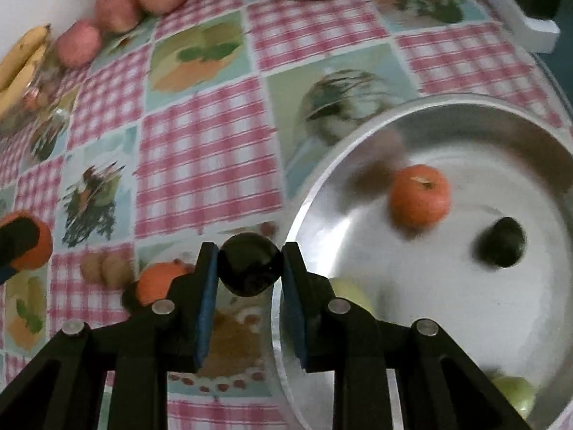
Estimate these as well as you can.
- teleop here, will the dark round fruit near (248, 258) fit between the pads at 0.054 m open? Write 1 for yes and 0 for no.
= 1
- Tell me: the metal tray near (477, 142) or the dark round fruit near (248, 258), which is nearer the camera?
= dark round fruit
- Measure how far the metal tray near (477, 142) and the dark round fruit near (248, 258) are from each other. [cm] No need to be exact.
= 16
